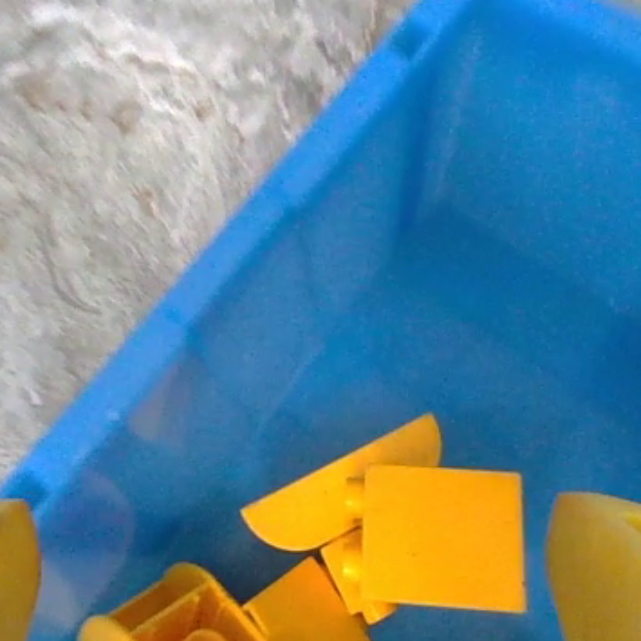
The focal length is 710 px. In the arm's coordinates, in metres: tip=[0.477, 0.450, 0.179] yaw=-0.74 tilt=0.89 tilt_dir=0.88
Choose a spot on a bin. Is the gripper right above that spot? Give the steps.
Bin: at (558, 232)
Going straight down, the gripper lands at: (319, 566)
Error right in the image: about 0.087 m
Error up in the image: about 0.105 m
Image right, in the arm's axes = (cos(yaw), sin(yaw)) = (cos(-0.74), sin(-0.74)) = (0.738, -0.674)
Image up, in the arm's axes = (-sin(yaw), cos(yaw)) = (0.674, 0.738)
Move = error right * image right + error up * image up = 0.087 * (0.738, -0.674) + 0.105 * (0.674, 0.738) = (0.135, 0.019) m
Goal = tip + move = (0.477, 0.450) + (0.135, 0.019) = (0.612, 0.469) m
Length of the move = sqrt(0.135^2 + 0.019^2) = 0.136 m
Lined up (within 0.02 m)? 0.136 >= 0.02, so no
